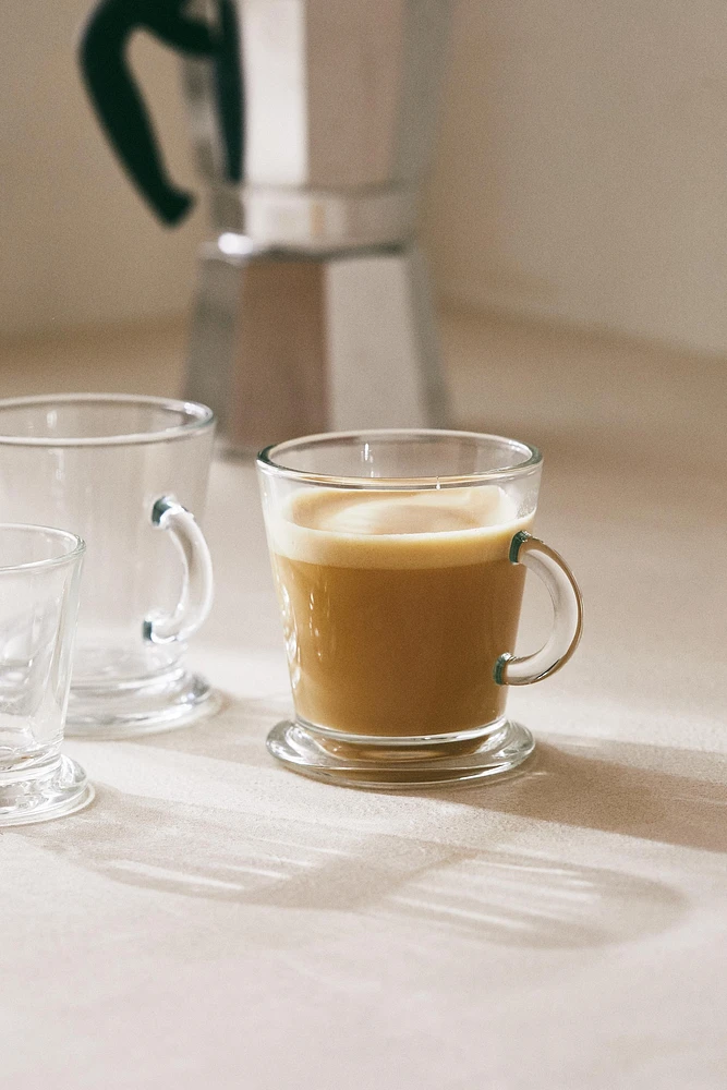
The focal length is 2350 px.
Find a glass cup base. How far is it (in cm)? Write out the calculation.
Location: (400, 755)
Edge pixels: (269, 751), (529, 755)
Size in the image = sqrt((529 - 269)^2 + (755 - 751)^2) = 260 px
True size: about 7.3 cm
Depth = focal length * true size / size in the image = 2350 * 7.3 / 260 = 66.0 cm
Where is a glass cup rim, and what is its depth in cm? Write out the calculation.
Location: (402, 482)
Edge pixels: (256, 460), (542, 458)
Size in the image = sqrt((542 - 256)^2 + (460 - 458)^2) = 286 px
True size: about 8.0 cm
Depth = focal length * true size / size in the image = 2350 * 8.0 / 286 = 65.7 cm
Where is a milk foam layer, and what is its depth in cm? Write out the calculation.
Location: (397, 527)
Edge pixels: (268, 531), (530, 522)
Size in the image = sqrt((530 - 268)^2 + (531 - 522)^2) = 262 px
True size: about 7.3 cm
Depth = focal length * true size / size in the image = 2350 * 7.3 / 262 = 65.5 cm
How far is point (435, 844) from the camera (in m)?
0.62
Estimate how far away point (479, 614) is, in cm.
65.5
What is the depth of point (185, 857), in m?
0.61
